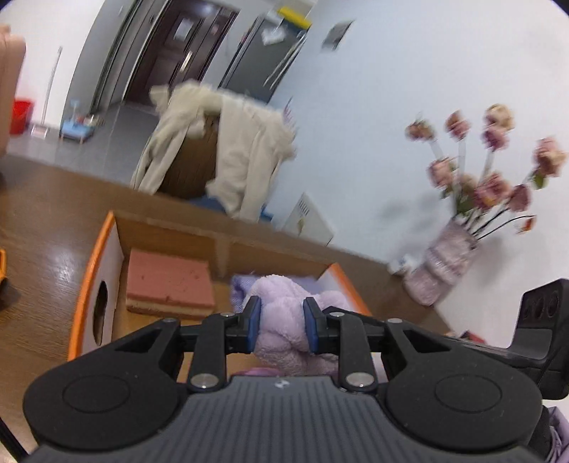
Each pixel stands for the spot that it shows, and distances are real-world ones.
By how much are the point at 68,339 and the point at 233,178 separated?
82.4 centimetres

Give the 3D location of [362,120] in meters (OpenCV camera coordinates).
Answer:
(0.395, -0.584, 1.200)

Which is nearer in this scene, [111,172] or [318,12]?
[111,172]

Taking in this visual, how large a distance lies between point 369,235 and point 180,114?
0.832 metres

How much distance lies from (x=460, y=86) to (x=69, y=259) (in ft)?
3.899

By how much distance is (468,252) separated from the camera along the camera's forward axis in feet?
1.813

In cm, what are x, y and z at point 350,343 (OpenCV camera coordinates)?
(2.1, 3.4, 7.8)

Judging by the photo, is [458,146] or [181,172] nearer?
[458,146]

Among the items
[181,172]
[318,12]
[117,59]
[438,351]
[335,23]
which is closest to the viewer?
[438,351]

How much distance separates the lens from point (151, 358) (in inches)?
2.57

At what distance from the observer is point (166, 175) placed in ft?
2.896

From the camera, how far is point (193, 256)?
315 millimetres

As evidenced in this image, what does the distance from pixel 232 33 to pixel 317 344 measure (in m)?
4.532

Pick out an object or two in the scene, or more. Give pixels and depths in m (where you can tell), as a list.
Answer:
- fluffy lilac plush cloth (285, 321): 0.121 m
- brown wooden table (39, 256)
- open cardboard box (107, 271): 0.216 m
- beige coat (228, 157): 0.913 m
- pink sponge block (167, 285): 0.259 m

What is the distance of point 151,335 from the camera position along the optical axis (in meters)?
0.082

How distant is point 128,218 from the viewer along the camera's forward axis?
25.9cm

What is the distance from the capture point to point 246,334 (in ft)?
0.305

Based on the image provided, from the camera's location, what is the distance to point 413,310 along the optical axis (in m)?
0.588
